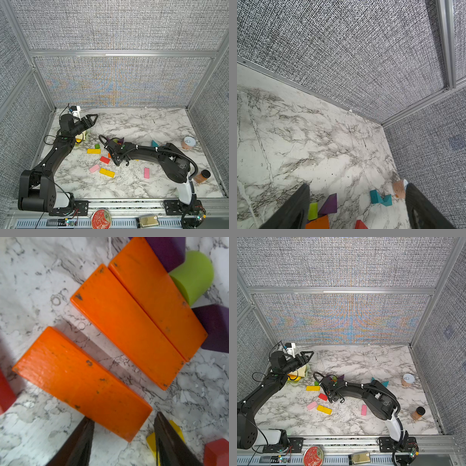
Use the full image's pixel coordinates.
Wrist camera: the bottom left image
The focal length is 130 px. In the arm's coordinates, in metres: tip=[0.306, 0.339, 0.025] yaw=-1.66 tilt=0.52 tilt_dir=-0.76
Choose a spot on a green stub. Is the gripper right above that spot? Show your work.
Green stub: at (194, 274)
Spot straight below the gripper: (126, 421)
Offset right in the picture ≈ 0.047 m
Offset up in the picture ≈ 0.100 m
Picture right, in the arm's axes = (cos(yaw), sin(yaw)) = (cos(-1.66), sin(-1.66)) = (-0.089, -0.996)
Picture up, in the arm's axes = (-sin(yaw), cos(yaw)) = (0.996, -0.089)
Move = offset right × picture right + offset up × picture up = 0.047 × (-0.089, -0.996) + 0.100 × (0.996, -0.089) = (0.095, -0.056) m
Target = tip + move = (0.306, 0.339) + (0.095, -0.056) = (0.401, 0.283) m
Length of the move = √(0.095² + (-0.056)²) = 0.110 m
Lined up (within 0.02 m)? 0.110 ≥ 0.02, so no
